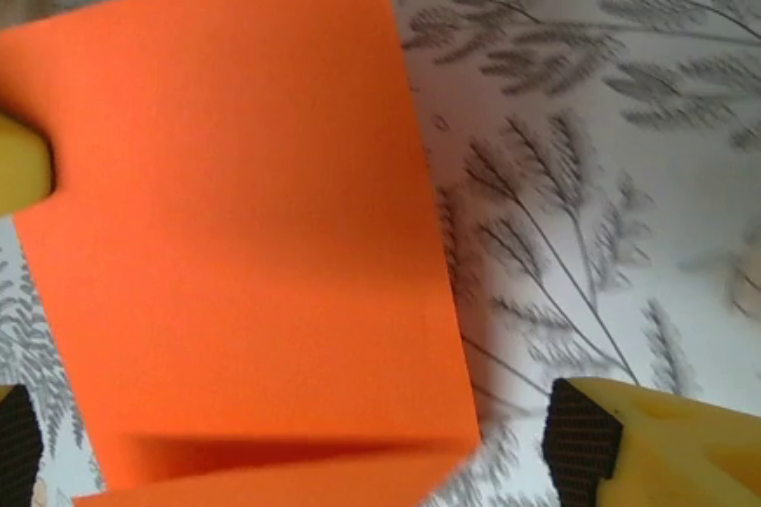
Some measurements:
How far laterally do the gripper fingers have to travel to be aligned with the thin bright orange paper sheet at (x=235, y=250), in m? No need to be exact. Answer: Left: 0.01 m
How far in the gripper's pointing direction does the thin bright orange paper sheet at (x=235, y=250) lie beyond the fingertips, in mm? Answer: 50 mm
